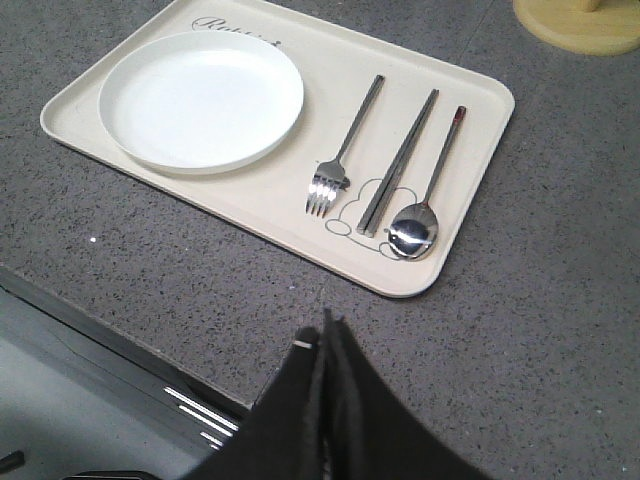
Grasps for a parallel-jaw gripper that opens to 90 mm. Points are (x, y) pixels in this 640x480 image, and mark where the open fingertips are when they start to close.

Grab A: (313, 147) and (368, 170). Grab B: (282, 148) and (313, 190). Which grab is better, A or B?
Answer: A

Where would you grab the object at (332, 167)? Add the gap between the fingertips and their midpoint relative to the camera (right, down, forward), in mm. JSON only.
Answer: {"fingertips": [[333, 135], [363, 146]], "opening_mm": 30, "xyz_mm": [29, -79, 445]}

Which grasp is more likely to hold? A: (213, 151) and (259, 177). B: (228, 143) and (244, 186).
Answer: B

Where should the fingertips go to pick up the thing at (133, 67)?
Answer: [[246, 127], [270, 179]]

